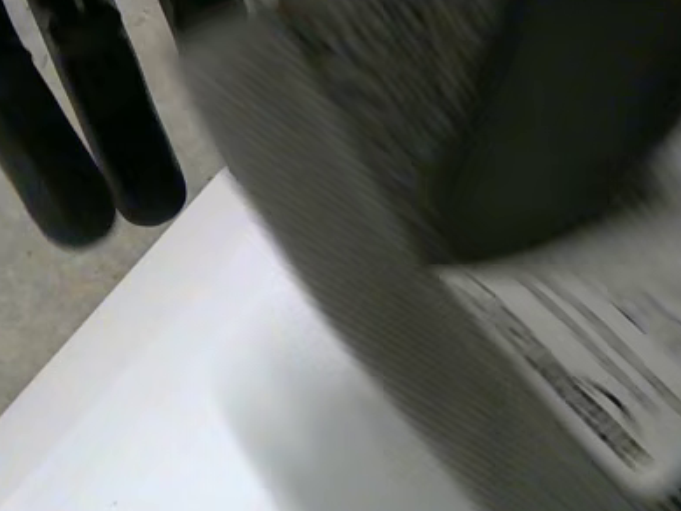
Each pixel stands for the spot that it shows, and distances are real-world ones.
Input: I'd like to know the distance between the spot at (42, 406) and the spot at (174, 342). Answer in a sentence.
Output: The estimated distance from the spot at (174, 342) to the spot at (42, 406) is 0.156 m.
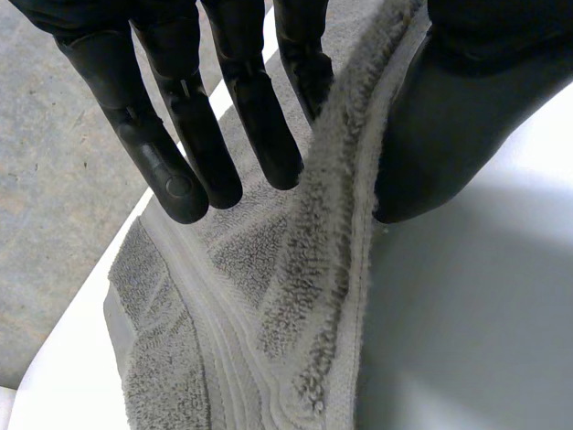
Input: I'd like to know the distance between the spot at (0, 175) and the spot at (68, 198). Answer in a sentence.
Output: The estimated distance from the spot at (68, 198) to the spot at (0, 175) is 0.091 m.
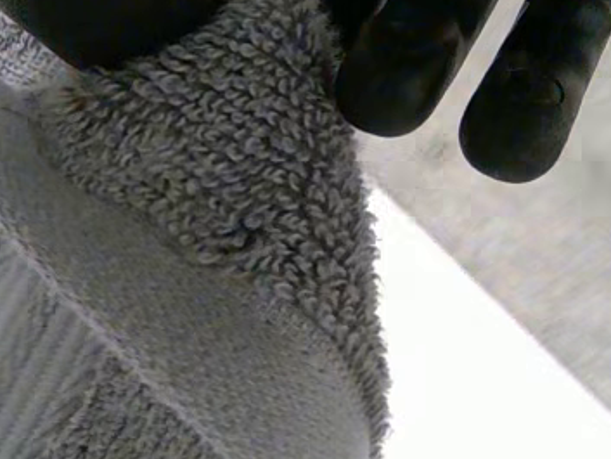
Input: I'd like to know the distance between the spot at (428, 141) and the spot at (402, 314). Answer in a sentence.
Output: The estimated distance from the spot at (402, 314) to the spot at (428, 141) is 0.186 m.
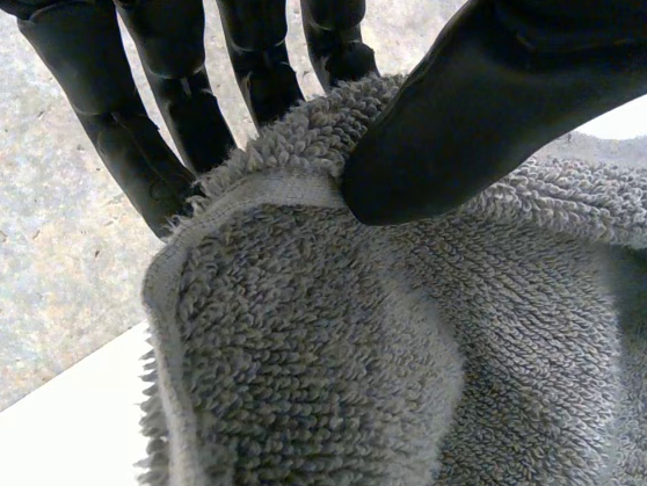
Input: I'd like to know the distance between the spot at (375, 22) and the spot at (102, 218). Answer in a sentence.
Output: The estimated distance from the spot at (102, 218) to the spot at (375, 22) is 0.451 m.
